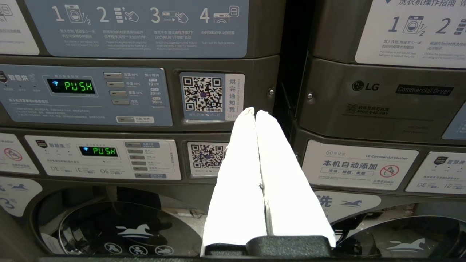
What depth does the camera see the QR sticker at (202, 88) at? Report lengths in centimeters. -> about 37.9 centimeters
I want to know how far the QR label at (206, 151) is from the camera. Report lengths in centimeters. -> about 45.8 centimeters
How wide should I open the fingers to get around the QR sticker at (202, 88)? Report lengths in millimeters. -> about 62 millimeters
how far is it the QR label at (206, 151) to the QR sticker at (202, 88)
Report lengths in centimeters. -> about 13.2 centimeters
